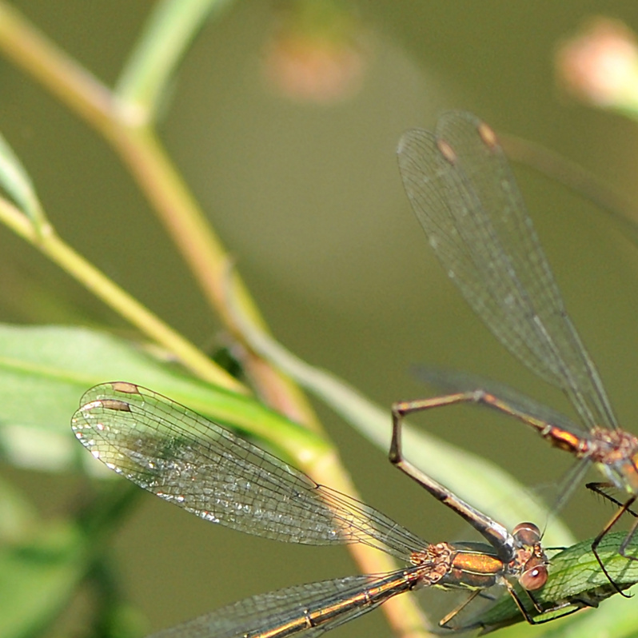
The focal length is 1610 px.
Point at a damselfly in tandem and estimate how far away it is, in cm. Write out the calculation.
Pixel: (276, 515)
Opposite edges: (81, 441), (544, 565)
Size in pixels = √((544 - 81)² + (565 - 441)²) = 479 px
Real size ≈ 3.7 cm
Distance from the camera = focal length × real size / size in pixels = 1610 × 3.7 / 479 = 12.4 cm
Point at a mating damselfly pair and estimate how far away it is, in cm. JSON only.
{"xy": [327, 516], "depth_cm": 12.2}
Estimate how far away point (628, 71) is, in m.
0.16
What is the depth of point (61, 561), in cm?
14.3
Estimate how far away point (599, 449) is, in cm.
12.0
